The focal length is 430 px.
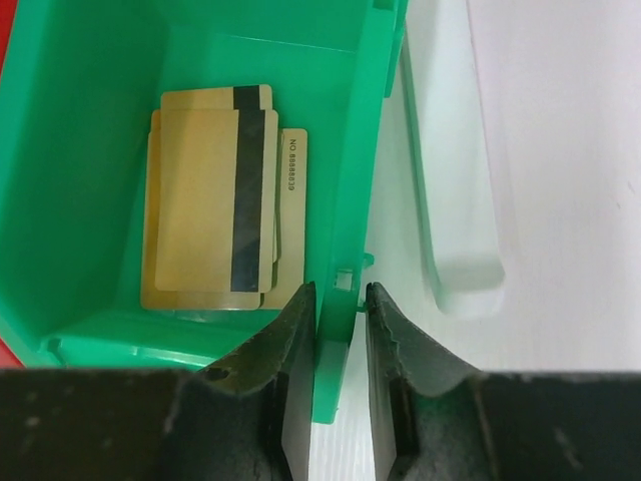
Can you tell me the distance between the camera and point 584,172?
0.668 ft

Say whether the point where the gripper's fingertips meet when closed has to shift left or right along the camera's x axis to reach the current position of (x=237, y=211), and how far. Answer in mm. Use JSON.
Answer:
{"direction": "left", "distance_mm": 44}

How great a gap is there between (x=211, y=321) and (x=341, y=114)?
113 millimetres

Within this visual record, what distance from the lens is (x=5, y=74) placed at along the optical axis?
141 mm

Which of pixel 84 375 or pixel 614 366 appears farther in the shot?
pixel 614 366

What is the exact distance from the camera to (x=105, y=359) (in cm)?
16.6

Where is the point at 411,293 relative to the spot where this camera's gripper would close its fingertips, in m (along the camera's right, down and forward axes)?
(0.036, 0.007, 0.052)

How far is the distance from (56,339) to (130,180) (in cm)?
7.5

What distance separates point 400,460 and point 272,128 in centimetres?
16.4

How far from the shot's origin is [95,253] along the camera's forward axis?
0.186m

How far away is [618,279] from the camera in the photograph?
19.7 cm

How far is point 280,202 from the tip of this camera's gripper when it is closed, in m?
0.065

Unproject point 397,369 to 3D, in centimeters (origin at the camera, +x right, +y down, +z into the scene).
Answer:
(1.4, 2.3, 7.6)

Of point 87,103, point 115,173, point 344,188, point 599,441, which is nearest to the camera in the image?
point 599,441

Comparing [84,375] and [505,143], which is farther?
[505,143]

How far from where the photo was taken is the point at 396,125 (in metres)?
0.211

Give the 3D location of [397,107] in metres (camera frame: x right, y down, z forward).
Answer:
(0.038, -0.066, 0.212)

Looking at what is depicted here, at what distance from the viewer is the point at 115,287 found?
200 mm

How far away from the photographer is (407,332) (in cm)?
9.7

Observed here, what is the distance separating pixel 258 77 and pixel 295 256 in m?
0.090

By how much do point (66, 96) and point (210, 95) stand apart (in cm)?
6.2

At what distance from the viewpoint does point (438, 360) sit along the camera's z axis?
0.263 feet

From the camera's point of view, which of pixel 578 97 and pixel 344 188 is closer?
pixel 344 188

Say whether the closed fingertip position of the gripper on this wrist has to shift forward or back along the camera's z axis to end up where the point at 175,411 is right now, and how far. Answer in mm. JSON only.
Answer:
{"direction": "back", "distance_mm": 116}

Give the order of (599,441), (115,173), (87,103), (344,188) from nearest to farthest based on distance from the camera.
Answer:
(599,441), (344,188), (87,103), (115,173)

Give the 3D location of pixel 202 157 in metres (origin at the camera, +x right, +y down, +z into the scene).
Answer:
(-0.053, -0.038, 0.200)

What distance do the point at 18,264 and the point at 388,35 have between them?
142 millimetres
